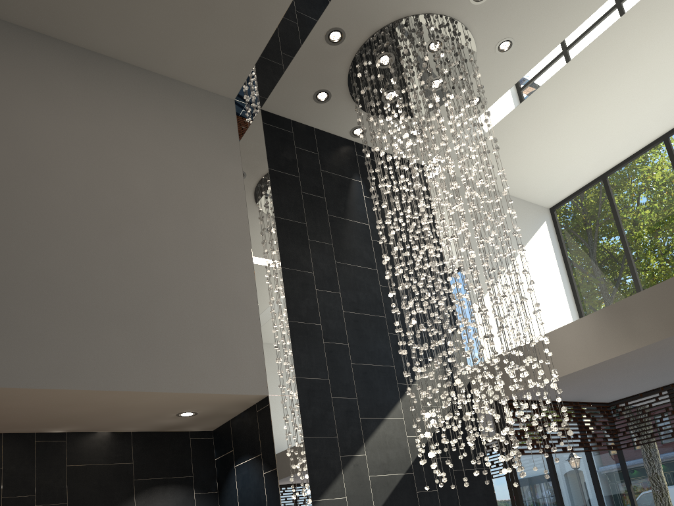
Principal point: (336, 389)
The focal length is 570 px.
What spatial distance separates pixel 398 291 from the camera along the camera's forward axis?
247 inches

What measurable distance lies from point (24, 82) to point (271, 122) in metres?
2.33

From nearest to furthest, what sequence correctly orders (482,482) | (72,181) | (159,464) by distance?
(72,181) → (159,464) → (482,482)

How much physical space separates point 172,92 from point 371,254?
250 centimetres

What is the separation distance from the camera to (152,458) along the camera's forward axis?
5.53 m

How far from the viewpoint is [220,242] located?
5.16 m

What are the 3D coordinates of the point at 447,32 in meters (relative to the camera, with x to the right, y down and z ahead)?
(1.05, -3.36, 5.36)

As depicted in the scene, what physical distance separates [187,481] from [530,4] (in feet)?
18.1

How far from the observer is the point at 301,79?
564cm

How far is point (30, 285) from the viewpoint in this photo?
4.12m

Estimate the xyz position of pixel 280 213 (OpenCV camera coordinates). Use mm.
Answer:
(-561, -1751, 5662)

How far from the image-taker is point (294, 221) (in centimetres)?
574

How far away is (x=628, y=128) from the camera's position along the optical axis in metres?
7.14

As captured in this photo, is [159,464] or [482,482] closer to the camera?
[159,464]

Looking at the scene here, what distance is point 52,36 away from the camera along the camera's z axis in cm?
483

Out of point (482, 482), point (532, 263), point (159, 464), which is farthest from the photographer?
point (532, 263)

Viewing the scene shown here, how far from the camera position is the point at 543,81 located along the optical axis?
615 centimetres

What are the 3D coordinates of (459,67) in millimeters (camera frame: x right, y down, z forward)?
(1250, -3276, 5782)

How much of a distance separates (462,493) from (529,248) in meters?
4.03

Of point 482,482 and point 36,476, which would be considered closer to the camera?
point 36,476

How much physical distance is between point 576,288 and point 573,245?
0.65 meters

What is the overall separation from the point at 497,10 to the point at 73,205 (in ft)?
13.6

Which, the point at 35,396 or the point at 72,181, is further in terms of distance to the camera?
the point at 72,181
